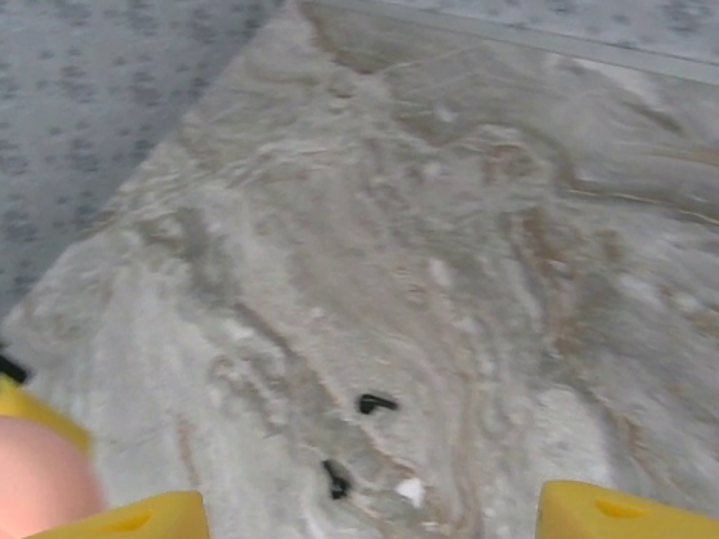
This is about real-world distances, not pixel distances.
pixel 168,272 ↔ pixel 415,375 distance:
11.9 in.
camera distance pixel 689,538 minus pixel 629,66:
-18.0 in.
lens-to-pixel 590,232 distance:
18.4 in.
